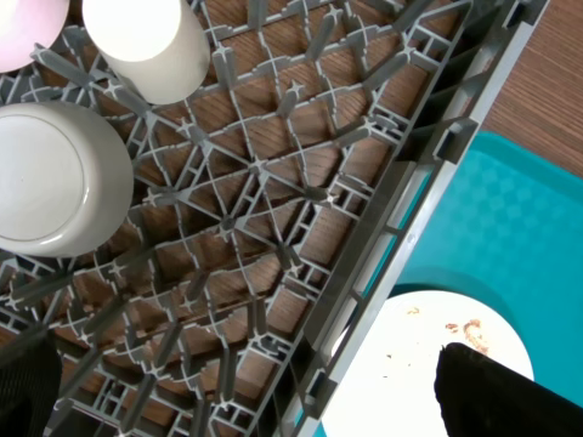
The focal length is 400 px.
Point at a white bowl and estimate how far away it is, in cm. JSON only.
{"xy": [43, 168], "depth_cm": 25.0}
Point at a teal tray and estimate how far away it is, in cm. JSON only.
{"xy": [509, 250], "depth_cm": 35.2}
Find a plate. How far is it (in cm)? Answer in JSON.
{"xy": [383, 402], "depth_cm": 35.5}
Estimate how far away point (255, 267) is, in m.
0.348
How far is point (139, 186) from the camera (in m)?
0.336
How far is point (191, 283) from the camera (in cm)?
32.6
